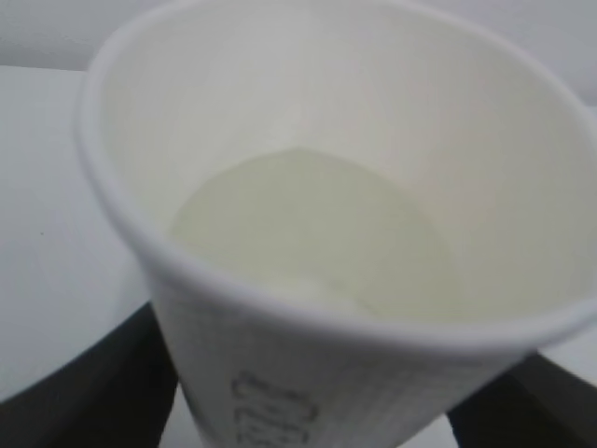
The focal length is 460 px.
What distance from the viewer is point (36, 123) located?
24.9cm

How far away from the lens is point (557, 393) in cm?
7.1

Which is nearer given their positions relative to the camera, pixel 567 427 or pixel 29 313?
pixel 567 427

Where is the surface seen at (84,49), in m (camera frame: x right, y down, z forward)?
(-0.147, -0.109, 0.318)

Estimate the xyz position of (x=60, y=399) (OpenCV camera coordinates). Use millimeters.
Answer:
(-36, 29, 70)

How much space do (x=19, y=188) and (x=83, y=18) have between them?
14.9 centimetres

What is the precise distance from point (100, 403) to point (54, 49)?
312 mm

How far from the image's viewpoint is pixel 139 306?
173mm

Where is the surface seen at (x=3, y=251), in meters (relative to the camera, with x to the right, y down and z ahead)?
(-0.117, 0.017, 0.184)

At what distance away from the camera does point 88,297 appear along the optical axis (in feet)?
0.569

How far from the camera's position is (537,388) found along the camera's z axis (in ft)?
0.237

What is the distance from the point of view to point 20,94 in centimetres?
26.7

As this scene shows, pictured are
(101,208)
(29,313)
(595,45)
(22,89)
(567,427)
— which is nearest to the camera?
(567,427)

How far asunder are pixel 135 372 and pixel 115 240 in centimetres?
12.3

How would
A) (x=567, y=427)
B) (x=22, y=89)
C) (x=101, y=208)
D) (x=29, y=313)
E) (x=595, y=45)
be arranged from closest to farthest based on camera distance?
(x=567, y=427) < (x=29, y=313) < (x=101, y=208) < (x=22, y=89) < (x=595, y=45)

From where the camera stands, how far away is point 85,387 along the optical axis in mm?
74

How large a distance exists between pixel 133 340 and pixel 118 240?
117 mm

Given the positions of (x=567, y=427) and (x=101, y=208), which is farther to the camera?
(x=101, y=208)

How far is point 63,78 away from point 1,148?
7.6 centimetres

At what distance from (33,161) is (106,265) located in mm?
80

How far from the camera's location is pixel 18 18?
0.301m

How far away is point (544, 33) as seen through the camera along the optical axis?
1.095ft
